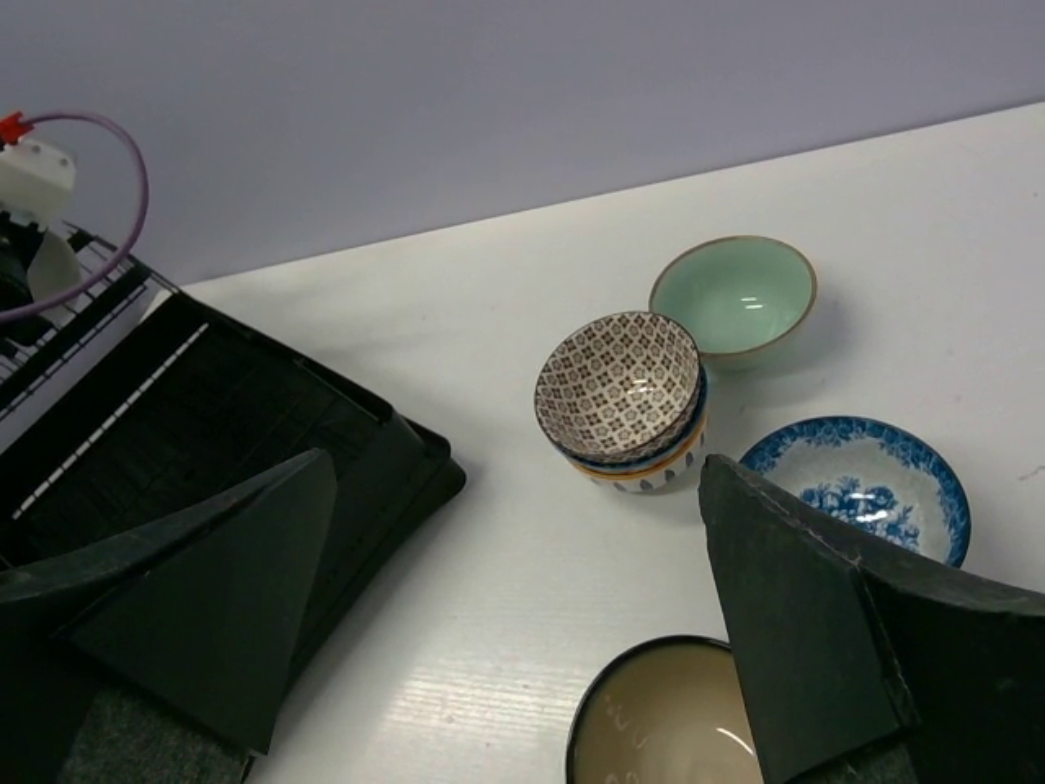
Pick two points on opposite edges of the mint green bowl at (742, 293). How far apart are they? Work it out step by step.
Physical size ≈ 10.2 cm
Opposite edges: (690, 248), (786, 338)
Apparent size = √((786 - 690)² + (338 - 248)²) = 132 px
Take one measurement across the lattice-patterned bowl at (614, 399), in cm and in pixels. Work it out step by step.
Physical size ≈ 11.0 cm
Opposite edges: (536, 387), (698, 387)
Apparent size = 698 - 536 = 162 px
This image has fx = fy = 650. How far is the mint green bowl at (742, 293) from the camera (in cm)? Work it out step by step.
Depth = focal length × physical size / apparent size = 650 × 10.2 / 132 = 50.2 cm
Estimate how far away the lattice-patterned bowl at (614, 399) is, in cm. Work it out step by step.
Depth = focal length × physical size / apparent size = 650 × 11.0 / 162 = 44.1 cm
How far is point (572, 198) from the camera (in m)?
0.705
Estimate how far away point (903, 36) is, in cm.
52.8
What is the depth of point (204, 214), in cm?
80.1
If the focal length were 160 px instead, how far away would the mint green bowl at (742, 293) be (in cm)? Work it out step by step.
Depth = focal length × physical size / apparent size = 160 × 10.2 / 132 = 12.4 cm
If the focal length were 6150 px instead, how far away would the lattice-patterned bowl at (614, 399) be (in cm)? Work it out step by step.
Depth = focal length × physical size / apparent size = 6150 × 11.0 / 162 = 417.6 cm
